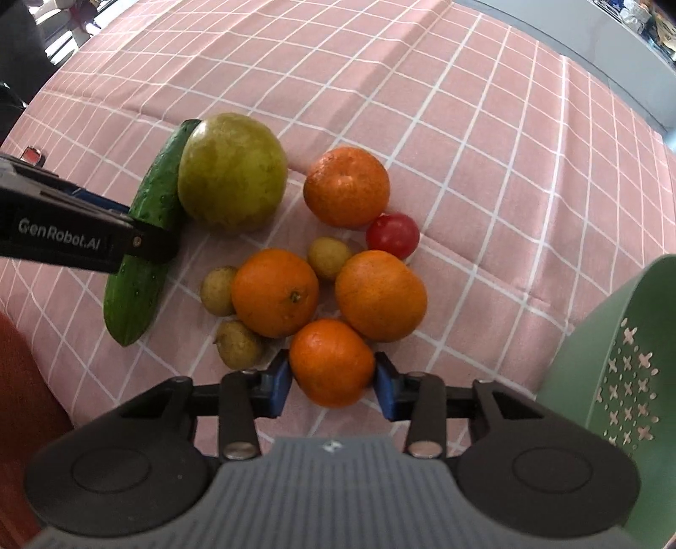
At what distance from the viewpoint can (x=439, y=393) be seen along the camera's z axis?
0.09 m

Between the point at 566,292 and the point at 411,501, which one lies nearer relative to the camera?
the point at 411,501

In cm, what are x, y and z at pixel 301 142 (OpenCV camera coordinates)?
(-2.1, -9.6, 19.6)

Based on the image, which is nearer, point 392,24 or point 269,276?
point 269,276

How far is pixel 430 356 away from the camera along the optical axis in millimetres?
163

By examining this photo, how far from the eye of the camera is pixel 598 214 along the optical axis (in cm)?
17.9

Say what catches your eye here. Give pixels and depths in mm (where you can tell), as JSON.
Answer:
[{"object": "cucumber", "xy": [156, 198], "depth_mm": 157}, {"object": "red cherry tomato", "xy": [392, 235], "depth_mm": 159}, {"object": "pale green perforated colander", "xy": [625, 380]}]

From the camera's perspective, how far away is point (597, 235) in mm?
175

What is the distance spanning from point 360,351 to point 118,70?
402mm

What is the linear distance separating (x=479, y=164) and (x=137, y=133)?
0.27 metres

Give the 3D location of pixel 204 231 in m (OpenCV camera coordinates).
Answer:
(-0.081, -0.034, 0.185)

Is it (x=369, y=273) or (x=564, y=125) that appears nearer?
(x=369, y=273)

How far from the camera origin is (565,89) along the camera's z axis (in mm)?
210

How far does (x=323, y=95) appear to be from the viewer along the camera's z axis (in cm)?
20.7

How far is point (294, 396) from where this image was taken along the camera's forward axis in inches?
6.38

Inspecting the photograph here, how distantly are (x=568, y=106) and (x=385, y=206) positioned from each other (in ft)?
0.81

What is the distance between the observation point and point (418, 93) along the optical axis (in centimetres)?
20.6
